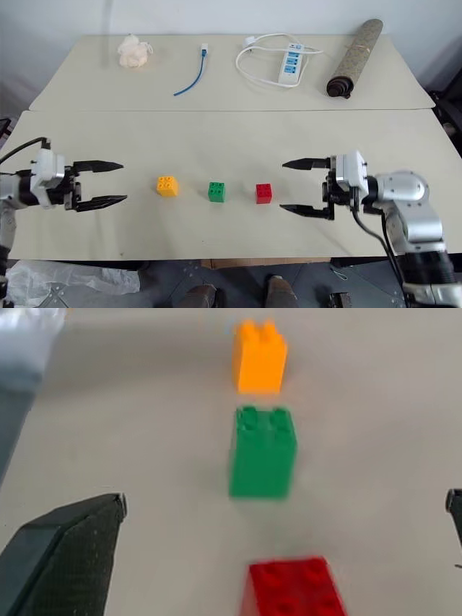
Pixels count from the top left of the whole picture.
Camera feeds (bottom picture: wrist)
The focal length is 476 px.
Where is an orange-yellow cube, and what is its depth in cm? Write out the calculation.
Position in the image: (259, 356)
Opposite edges: (259, 322), (259, 394)
Span in the image = 394 − 322 = 72 px
True span ≈ 5.0 cm
Depth = focal length × true span ÷ span in the image = 476 × 5.0 ÷ 72 = 33.1 cm
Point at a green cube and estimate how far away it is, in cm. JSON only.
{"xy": [262, 452], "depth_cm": 23.4}
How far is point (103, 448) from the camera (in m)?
0.272
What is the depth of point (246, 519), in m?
0.244
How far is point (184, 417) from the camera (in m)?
0.304
